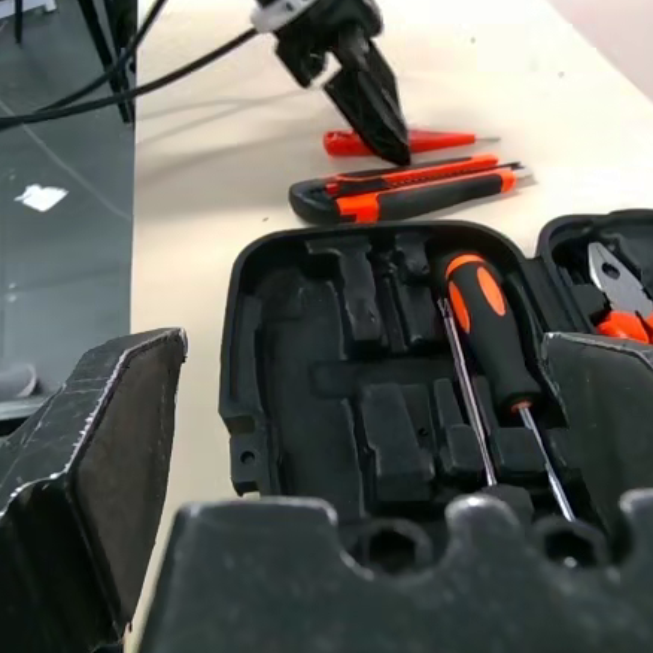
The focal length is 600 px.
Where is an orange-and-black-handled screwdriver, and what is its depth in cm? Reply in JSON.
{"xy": [474, 285], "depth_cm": 27.1}
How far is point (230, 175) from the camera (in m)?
0.36
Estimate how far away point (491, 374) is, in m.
0.25
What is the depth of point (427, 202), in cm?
34.0
